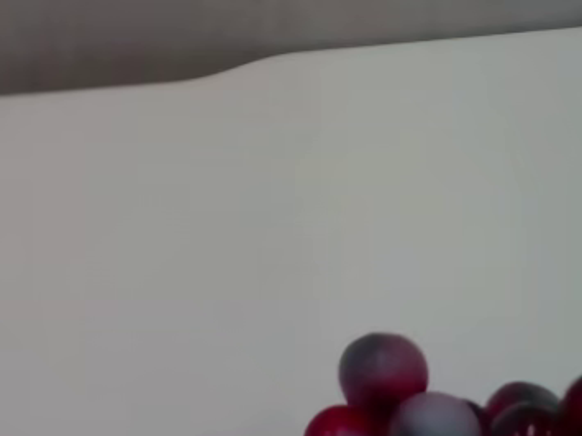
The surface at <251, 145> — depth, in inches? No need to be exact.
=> That's 17 in.
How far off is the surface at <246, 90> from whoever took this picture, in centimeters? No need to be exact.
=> About 48 cm.
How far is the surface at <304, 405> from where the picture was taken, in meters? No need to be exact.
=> Estimated at 0.30 m.
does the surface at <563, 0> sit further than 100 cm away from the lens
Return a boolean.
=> false
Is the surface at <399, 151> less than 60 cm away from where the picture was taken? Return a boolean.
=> true
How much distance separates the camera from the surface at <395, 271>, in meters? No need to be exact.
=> It's about 0.35 m away.
